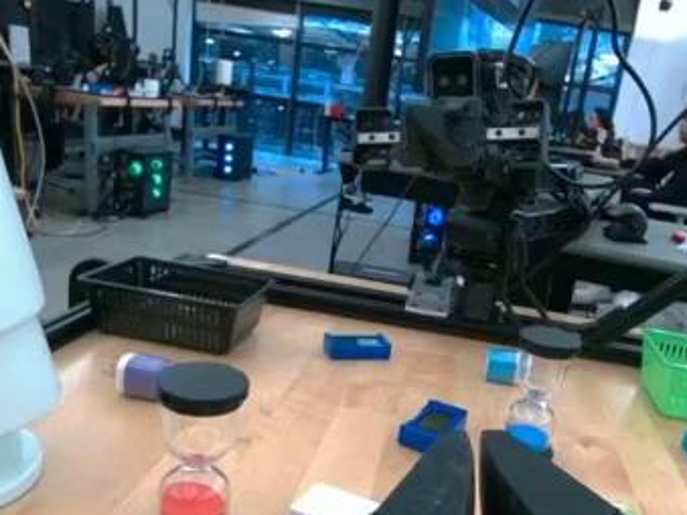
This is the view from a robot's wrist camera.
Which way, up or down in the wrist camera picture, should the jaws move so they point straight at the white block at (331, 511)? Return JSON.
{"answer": "down"}

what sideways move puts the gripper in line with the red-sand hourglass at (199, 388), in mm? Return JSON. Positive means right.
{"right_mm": -113}

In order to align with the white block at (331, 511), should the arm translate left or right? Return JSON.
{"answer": "left"}

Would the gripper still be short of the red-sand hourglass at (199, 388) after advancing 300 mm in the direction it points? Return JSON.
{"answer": false}

